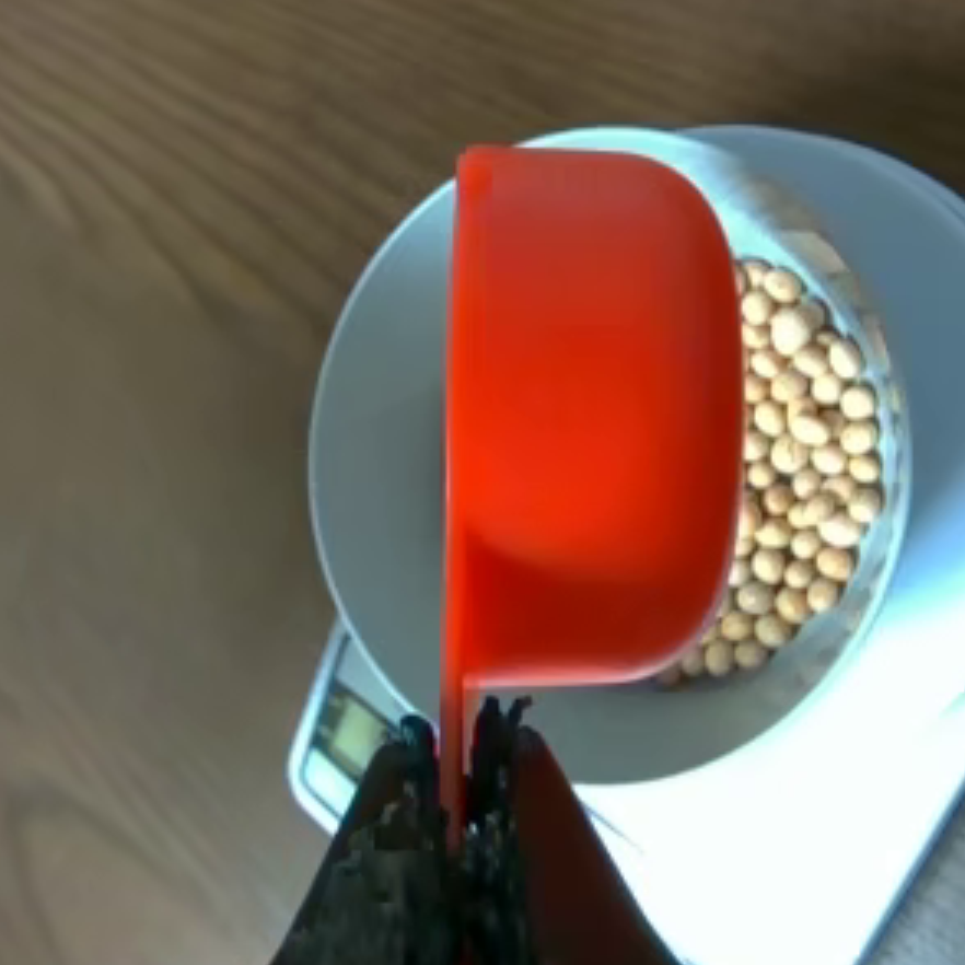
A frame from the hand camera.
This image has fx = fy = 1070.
**Which is the closer of the two, the scale or the scoop?**
the scoop

**How wide must the gripper open to fit around the scoop?**
about 2.6 centimeters

**How long is the scoop, measured along its longest visible side?**
about 5.1 centimeters

**How far does the bowl lie from the point of view of this shot?**
about 20.1 centimeters

